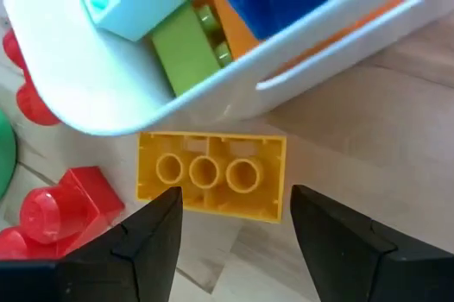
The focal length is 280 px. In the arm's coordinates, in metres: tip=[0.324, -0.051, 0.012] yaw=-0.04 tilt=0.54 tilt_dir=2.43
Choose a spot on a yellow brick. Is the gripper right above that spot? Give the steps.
Yellow brick: at (211, 176)
Spot straight below the gripper: (243, 201)
Error right in the image ≈ -0.015 m
Error up in the image ≈ 0.008 m
Image right, in the arm's axes = (cos(yaw), sin(yaw)) = (cos(-0.04), sin(-0.04)) = (0.999, -0.040)
Image up, in the arm's axes = (-sin(yaw), cos(yaw)) = (0.040, 0.999)
Move = error right × image right + error up × image up = -0.015 × (0.999, -0.040) + 0.008 × (0.040, 0.999) = (-0.015, 0.009) m
New position = tip + move = (0.324, -0.051) + (-0.015, 0.009) = (0.309, -0.042) m
Length of the move = √((-0.015)² + 0.009²) = 0.017 m
Lined up (within 0.02 m)? 0.017 < 0.02, so yes
